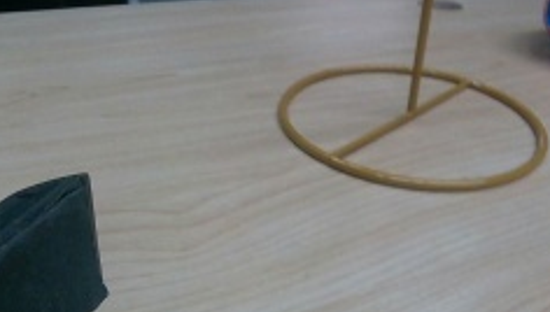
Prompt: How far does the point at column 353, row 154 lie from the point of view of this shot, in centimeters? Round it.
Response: 27 centimeters

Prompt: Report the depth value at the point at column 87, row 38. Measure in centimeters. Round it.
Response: 43 centimeters

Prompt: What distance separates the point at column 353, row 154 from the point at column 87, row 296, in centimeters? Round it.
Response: 20 centimeters

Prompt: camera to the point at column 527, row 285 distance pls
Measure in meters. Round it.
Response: 0.19 meters

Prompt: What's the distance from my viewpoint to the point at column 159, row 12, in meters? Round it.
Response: 0.50 meters

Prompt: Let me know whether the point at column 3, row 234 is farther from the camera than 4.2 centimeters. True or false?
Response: true

